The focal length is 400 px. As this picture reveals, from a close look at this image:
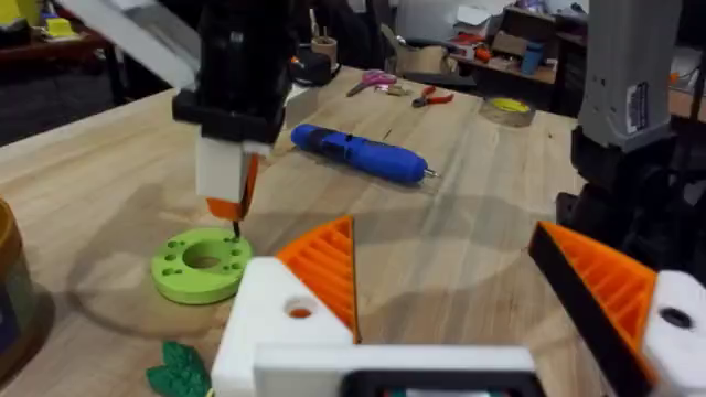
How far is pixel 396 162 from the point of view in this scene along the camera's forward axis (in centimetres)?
53.5

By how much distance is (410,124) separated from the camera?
0.743 m

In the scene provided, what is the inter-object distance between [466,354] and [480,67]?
1926mm

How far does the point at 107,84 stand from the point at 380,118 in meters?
3.061

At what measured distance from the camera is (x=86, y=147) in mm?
550

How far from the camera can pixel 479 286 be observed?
1.329 ft

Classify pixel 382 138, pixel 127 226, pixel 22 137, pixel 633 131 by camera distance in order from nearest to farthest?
pixel 633 131
pixel 127 226
pixel 382 138
pixel 22 137

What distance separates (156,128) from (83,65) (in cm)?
346.9

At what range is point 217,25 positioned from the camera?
234 millimetres

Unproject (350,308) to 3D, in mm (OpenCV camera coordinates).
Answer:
(0, 37, 142)

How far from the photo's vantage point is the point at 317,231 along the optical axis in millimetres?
174

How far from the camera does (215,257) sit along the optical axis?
0.393 metres

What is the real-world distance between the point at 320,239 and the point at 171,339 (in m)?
0.215

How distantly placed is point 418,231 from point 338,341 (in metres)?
0.360

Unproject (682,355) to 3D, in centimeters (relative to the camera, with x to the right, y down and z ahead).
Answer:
(10.6, 4.9, 12.8)

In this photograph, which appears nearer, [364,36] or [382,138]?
[382,138]

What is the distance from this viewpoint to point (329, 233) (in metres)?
0.174

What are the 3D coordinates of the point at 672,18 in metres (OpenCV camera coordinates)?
(0.262, -0.150, 0.327)

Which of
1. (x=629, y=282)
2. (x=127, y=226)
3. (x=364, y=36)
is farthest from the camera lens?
(x=364, y=36)

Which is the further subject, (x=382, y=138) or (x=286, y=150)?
(x=382, y=138)

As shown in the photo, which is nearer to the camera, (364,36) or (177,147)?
(177,147)

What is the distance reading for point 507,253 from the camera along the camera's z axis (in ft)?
1.492

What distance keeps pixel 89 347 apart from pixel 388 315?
0.239 metres
